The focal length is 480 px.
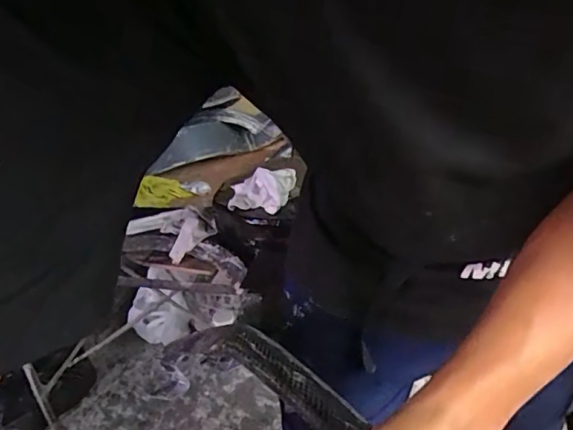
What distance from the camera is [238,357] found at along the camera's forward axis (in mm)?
462

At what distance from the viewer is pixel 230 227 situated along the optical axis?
985 millimetres

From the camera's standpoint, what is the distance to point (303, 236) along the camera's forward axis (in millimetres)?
554

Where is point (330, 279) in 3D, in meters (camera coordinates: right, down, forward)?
(0.048, 0.071, 0.525)

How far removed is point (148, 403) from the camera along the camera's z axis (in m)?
1.377

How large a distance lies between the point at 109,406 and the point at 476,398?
52.43 inches

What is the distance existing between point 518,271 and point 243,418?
3.748 feet

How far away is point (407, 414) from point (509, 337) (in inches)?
3.34

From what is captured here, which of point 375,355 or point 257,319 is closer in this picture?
point 375,355

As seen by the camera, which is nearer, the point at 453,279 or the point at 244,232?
the point at 453,279

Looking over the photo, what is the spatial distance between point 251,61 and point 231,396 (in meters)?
1.277

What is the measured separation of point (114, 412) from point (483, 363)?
131.6 cm

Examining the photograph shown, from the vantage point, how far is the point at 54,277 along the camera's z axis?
0.257m

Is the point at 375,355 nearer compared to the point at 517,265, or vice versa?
the point at 517,265

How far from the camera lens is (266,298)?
80.4 centimetres

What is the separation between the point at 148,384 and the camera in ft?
4.702

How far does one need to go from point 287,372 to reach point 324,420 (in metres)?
0.060

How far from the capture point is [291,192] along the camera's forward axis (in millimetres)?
961

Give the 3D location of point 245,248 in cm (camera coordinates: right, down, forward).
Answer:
(-8.0, 6.9, 96.3)

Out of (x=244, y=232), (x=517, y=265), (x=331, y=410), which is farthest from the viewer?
(x=244, y=232)

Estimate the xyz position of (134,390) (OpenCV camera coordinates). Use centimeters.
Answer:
(-44.7, 51.9, 141.8)

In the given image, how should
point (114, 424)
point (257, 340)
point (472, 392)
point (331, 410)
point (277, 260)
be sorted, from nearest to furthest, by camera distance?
point (472, 392), point (331, 410), point (257, 340), point (277, 260), point (114, 424)

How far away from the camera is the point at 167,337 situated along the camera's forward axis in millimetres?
1406
